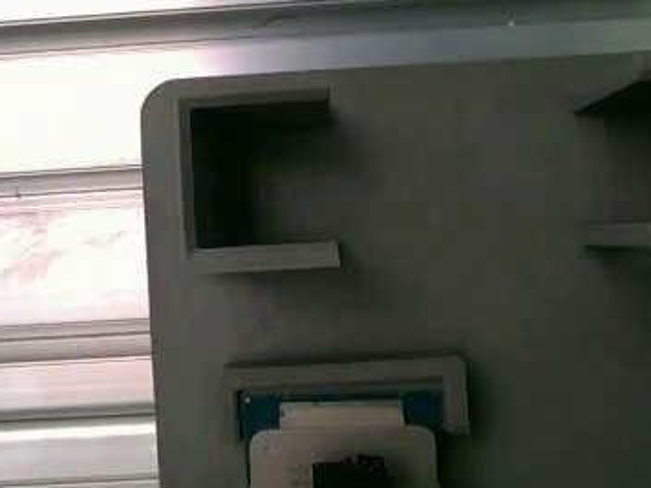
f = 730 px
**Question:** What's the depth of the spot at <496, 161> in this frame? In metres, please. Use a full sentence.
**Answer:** From the viewpoint of this photo, the spot at <496, 161> is 0.181 metres away.

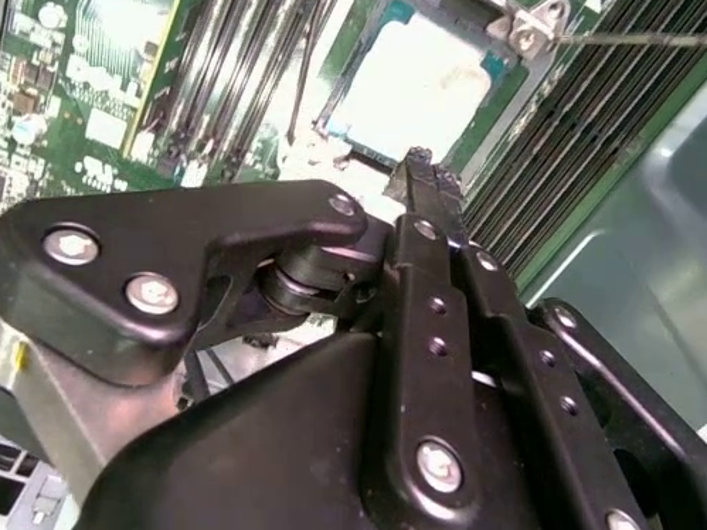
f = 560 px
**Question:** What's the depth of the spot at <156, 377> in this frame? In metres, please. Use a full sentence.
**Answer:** From the viewpoint of this photo, the spot at <156, 377> is 0.072 metres away.

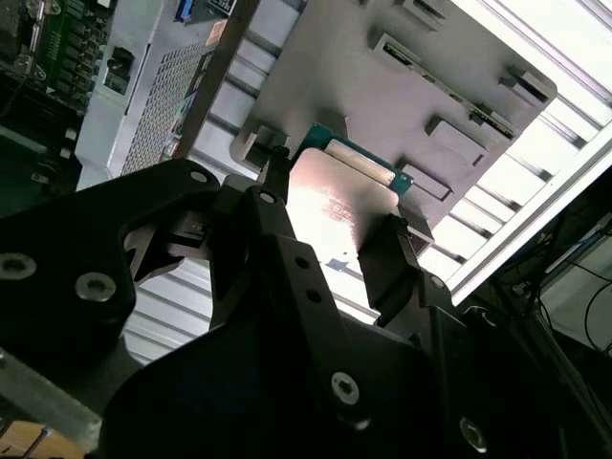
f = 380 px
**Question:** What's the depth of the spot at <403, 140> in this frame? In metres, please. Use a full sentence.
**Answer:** From the viewpoint of this photo, the spot at <403, 140> is 0.347 metres away.

